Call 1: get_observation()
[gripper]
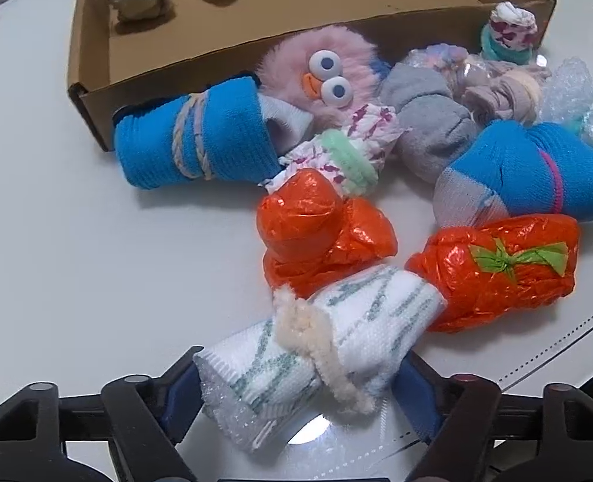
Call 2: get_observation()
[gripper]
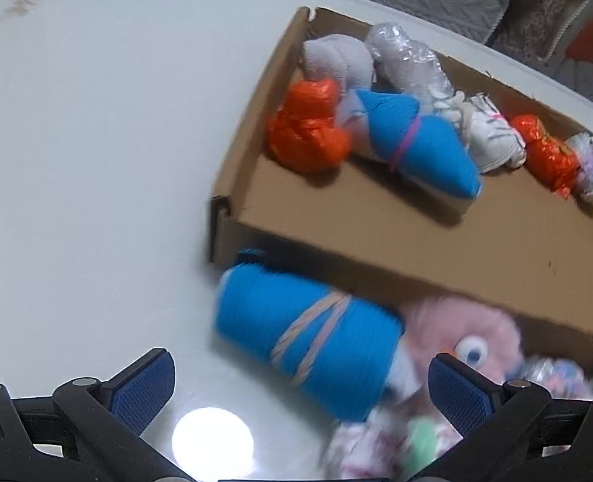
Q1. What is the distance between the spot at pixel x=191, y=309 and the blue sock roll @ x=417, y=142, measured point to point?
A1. 15.8 centimetres.

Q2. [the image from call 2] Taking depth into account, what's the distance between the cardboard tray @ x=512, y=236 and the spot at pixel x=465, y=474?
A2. 25.4 centimetres.

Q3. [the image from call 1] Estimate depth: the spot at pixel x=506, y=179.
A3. 15.3 centimetres.

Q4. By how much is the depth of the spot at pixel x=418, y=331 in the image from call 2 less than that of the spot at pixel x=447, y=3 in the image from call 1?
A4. 12.4 centimetres.

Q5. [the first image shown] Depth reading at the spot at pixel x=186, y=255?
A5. 19.9 centimetres.

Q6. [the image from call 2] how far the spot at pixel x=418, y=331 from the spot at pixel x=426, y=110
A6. 16.4 centimetres.

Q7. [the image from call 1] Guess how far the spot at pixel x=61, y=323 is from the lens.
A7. 18.4 centimetres.

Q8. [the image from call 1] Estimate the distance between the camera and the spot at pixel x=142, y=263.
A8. 19.9 centimetres.

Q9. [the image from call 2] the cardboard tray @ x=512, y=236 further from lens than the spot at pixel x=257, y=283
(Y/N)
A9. Y.

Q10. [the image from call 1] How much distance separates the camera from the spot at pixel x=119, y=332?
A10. 18.1 centimetres.

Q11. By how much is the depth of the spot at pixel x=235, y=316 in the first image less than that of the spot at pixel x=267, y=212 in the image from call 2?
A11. 5.7 centimetres.

